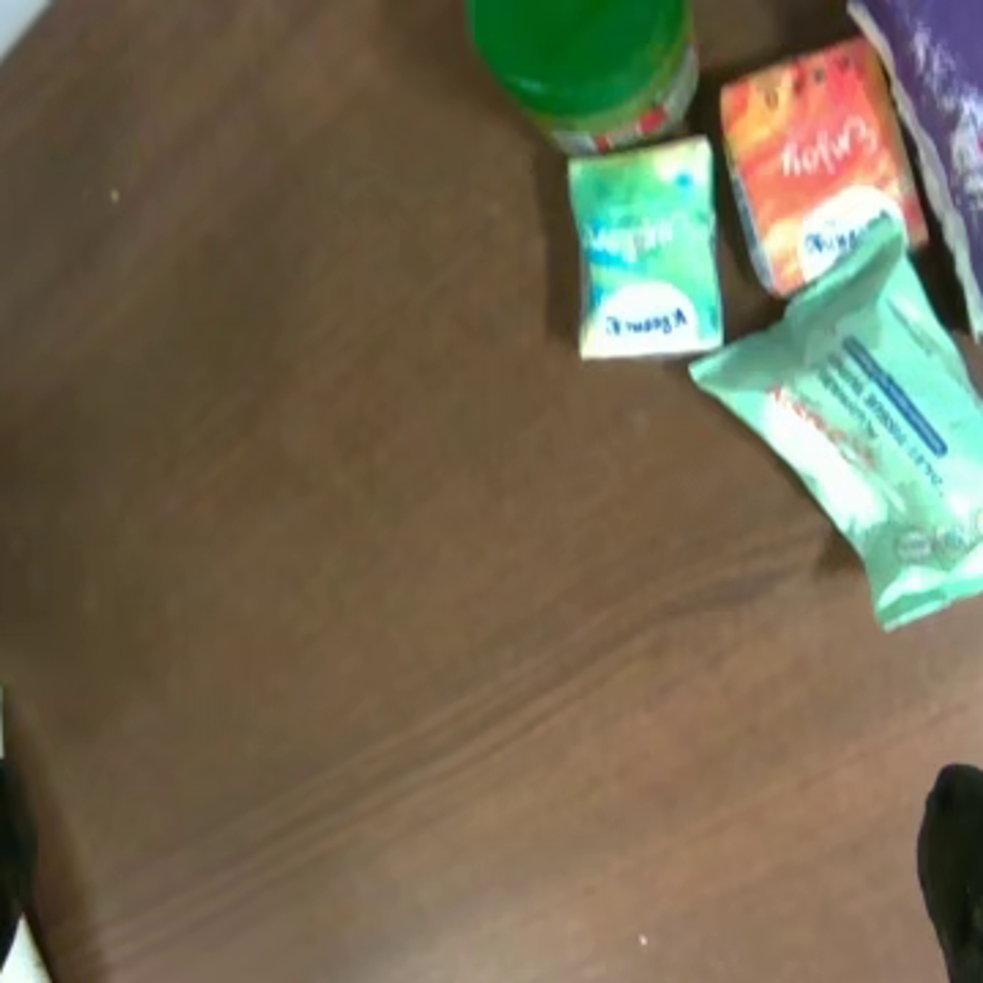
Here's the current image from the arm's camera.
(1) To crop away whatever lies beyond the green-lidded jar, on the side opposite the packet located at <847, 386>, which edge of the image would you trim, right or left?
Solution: left
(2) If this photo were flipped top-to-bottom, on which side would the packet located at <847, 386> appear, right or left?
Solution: right
